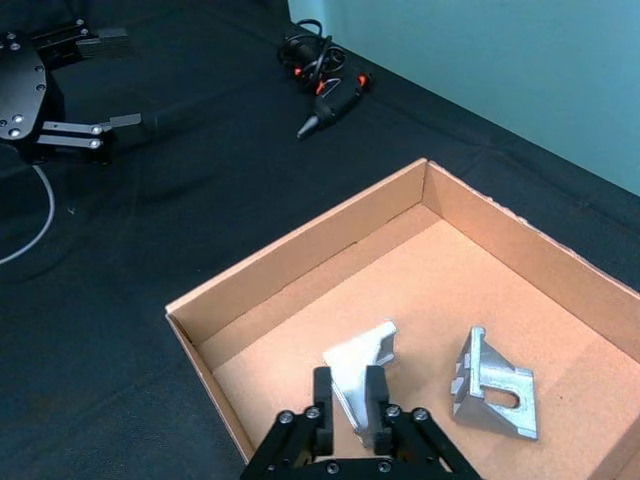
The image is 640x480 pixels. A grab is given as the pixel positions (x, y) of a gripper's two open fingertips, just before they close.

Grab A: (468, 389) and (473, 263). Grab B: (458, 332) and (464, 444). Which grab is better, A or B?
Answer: B

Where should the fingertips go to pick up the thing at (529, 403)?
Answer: [[437, 446], [523, 336]]

